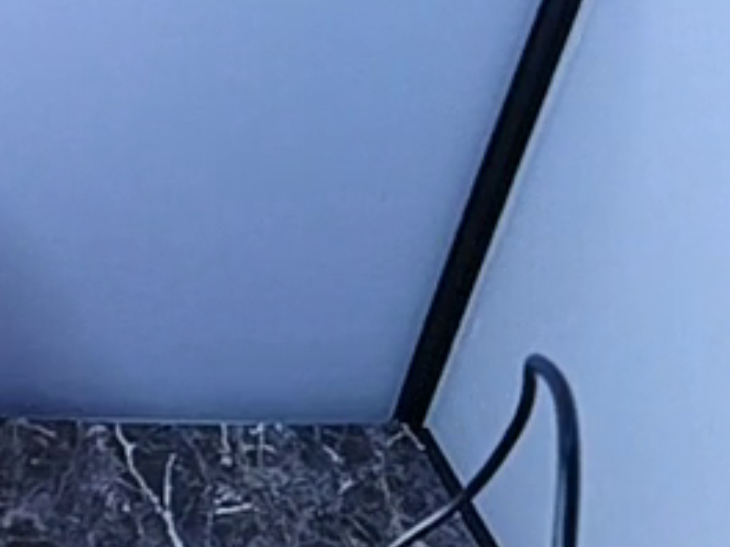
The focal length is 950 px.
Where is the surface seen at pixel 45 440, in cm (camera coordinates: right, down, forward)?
(-32.9, 16.9, 92.5)

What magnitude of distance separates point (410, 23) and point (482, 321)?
0.347 meters

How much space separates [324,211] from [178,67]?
0.229 metres

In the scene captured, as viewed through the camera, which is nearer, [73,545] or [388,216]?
[73,545]

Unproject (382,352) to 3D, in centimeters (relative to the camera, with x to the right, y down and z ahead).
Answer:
(2.1, 9.4, 113.3)

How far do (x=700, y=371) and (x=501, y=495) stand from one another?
30.5 cm

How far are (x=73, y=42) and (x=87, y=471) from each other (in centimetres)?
40.7

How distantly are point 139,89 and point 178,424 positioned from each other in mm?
364

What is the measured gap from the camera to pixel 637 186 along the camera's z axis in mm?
830

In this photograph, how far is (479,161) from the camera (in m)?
1.033

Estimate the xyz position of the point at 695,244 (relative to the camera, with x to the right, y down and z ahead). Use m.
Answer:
(0.276, -0.024, 0.758)

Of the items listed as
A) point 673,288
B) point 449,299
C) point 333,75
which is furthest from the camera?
point 449,299

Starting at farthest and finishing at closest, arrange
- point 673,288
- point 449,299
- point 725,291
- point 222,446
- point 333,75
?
point 449,299, point 222,446, point 333,75, point 673,288, point 725,291

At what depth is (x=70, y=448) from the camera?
926 millimetres

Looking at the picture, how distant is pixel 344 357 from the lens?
1115 millimetres

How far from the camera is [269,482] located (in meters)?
0.968

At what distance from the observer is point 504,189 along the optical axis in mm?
1029

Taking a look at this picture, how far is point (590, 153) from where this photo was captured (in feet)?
2.951

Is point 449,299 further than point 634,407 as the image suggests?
Yes

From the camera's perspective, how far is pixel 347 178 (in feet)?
3.238

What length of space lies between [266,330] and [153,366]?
133 mm

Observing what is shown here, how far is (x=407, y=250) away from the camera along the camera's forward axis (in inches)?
41.93

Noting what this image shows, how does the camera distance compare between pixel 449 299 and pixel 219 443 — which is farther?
pixel 449 299
